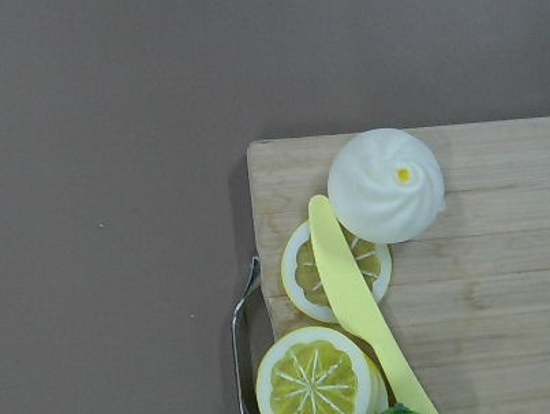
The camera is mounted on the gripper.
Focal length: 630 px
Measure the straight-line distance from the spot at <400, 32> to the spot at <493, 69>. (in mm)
60 mm.
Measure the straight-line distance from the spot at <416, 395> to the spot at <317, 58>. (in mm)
195 mm.
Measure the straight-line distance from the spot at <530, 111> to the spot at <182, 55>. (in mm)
207 mm.
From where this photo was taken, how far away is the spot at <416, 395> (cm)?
32.5 cm.
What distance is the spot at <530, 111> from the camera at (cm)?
38.2 cm.
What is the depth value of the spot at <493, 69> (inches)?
15.1 in.
